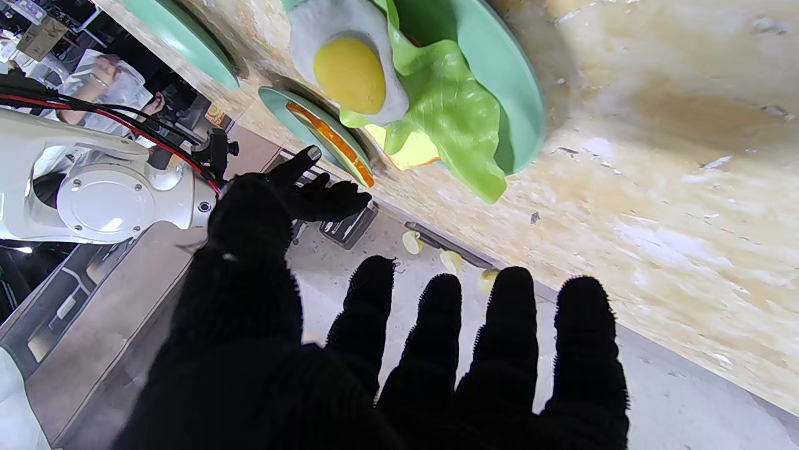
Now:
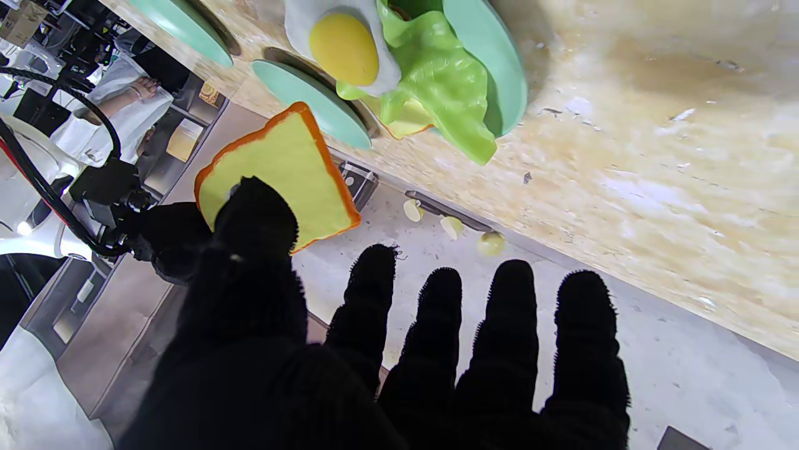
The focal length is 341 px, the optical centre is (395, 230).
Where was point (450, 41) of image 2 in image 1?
[462, 73]
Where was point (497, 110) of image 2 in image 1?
[509, 146]
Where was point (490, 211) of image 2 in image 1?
[493, 248]
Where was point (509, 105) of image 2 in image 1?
[522, 142]
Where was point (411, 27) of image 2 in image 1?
[422, 55]
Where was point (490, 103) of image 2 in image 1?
[502, 139]
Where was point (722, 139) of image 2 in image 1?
[759, 191]
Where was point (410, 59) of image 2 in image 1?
[419, 88]
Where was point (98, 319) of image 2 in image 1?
[75, 337]
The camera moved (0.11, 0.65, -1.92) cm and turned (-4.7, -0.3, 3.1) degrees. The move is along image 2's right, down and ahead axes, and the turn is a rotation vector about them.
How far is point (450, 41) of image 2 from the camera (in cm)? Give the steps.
Match in image 1: (462, 73)
Lens distortion: small
With the camera's turn undone = (462, 73) rotated by (4.7, 0.3, -3.1) degrees = (457, 34)
Disparity in x = 457 - 450 = 7 px, too small to triangulate
Estimated depth ≈ 19.5 cm
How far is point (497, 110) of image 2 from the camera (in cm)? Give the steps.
Match in image 1: (509, 146)
Lens distortion: small
With the camera's turn undone = (509, 146) rotated by (4.7, 0.3, -3.1) degrees = (508, 109)
Disparity in x = 508 - 497 = 11 px
Pixels from centre = 508 - 395 = 113 px
Depth = (focal length · move right - pixels from centre · move ahead) / disparity = (341 · 0.11 - 113 · (-1.92)) / 11 = (37.51 - (-216.96)) / 11 = 254.47 / 11 = 23.1 cm
